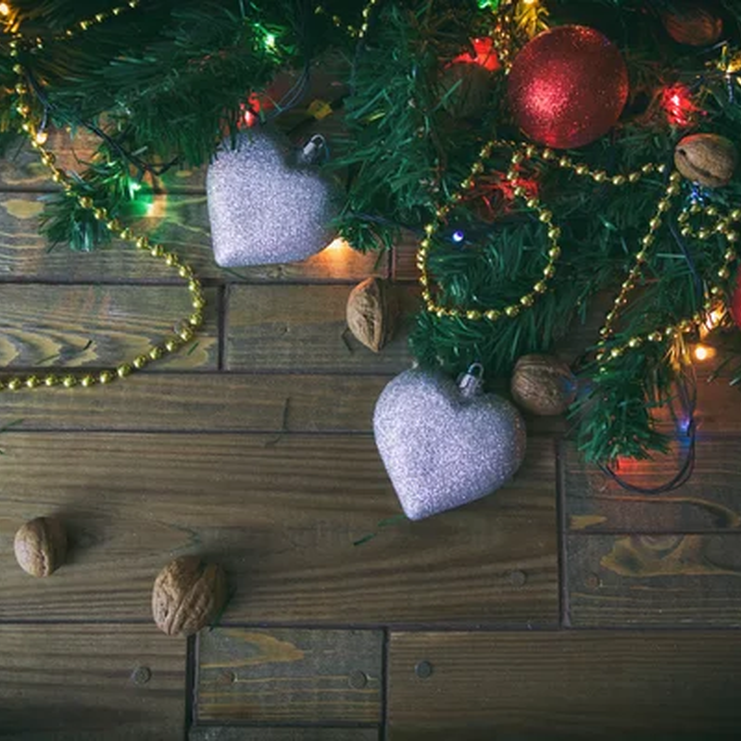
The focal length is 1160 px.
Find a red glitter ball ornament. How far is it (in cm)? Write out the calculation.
Location: (567, 87)
Edges: (528, 138), (604, 37)
Apparent span = √((604 - 528)² + (138 - 37)²) = 126 px
Actual span ≈ 5.6 cm
Distance = focal length × actual span / apparent span = 1160 × 5.6 / 126 = 51.6 cm
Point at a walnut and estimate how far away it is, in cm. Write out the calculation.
Location: (188, 595)
Edges: (162, 630), (213, 564)
Apparent span = √((213 - 162)² + (630 - 564)²) = 83 px
Actual span ≈ 4.1 cm
Distance = focal length × actual span / apparent span = 1160 × 4.1 / 83 = 57.3 cm
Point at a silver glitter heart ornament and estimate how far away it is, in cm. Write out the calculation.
Location: (445, 439)
Edges: (375, 414), (517, 467)
Apparent span = √((517 - 375)² + (467 - 414)²) = 152 px
Actual span ≈ 7.4 cm
Distance = focal length × actual span / apparent span = 1160 × 7.4 / 152 = 56.5 cm
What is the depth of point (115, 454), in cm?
59.2
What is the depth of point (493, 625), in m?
0.588
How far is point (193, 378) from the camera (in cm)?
59.8
